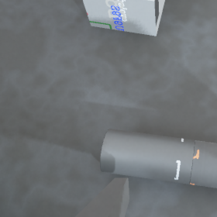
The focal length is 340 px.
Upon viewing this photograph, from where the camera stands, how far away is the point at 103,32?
21.2cm

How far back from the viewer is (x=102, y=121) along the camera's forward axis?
0.614 feet

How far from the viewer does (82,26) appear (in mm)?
216

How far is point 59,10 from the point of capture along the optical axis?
22.4 cm

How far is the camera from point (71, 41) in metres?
0.21

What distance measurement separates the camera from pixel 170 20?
0.21 m

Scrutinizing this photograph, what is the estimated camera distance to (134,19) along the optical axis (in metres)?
0.20

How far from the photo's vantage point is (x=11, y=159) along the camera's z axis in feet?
0.61
